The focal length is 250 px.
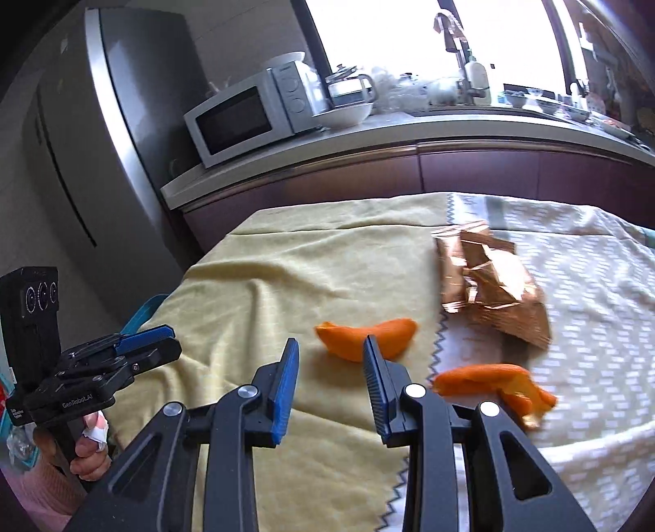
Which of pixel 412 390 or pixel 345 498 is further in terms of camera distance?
pixel 345 498

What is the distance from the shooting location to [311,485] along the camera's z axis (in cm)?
11.7

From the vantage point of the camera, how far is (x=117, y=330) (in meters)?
1.163

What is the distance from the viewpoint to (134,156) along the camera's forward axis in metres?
0.531

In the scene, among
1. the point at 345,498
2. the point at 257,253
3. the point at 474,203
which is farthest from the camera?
the point at 257,253

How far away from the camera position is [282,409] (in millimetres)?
77

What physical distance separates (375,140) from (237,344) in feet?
1.656

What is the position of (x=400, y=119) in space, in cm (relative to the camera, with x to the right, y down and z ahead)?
(18.4, -42.6, 53.3)

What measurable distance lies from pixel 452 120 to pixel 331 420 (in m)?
0.602

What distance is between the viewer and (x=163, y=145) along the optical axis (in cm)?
64.2

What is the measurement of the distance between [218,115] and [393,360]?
35.23 inches

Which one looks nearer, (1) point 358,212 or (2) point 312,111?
(1) point 358,212

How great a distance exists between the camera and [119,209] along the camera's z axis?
23.50 inches

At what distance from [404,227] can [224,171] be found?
0.565 metres

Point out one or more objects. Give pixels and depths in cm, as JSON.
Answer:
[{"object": "crumpled copper foil wrapper", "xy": [493, 281], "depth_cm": 15.7}]

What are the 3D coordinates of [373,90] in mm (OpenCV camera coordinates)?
(170, -750, 751)

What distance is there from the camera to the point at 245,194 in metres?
0.634

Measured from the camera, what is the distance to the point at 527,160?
16.64 inches
